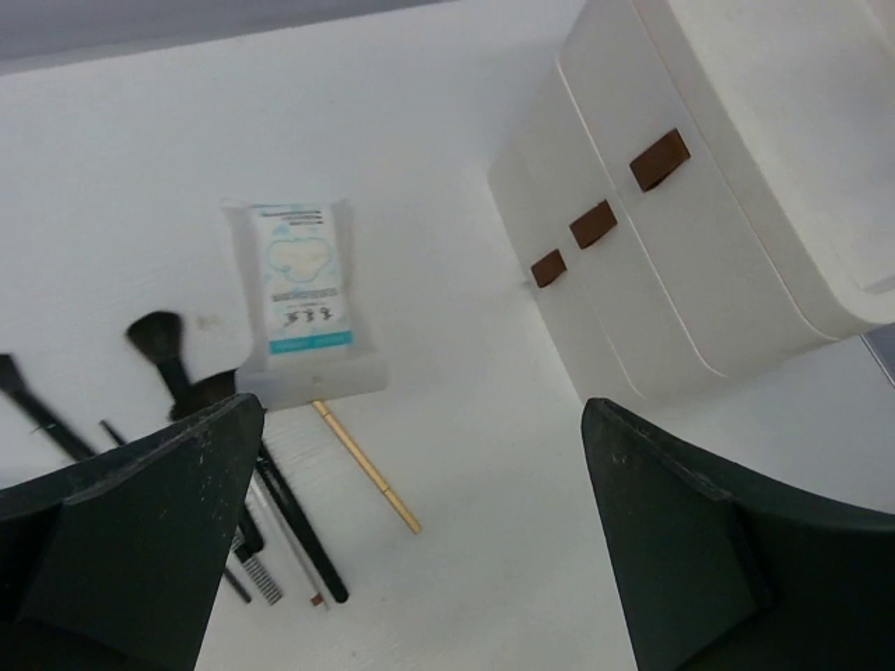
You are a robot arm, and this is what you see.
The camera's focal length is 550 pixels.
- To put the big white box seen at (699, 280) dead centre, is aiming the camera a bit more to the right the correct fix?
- yes
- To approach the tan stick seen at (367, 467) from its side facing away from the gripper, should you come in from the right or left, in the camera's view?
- left
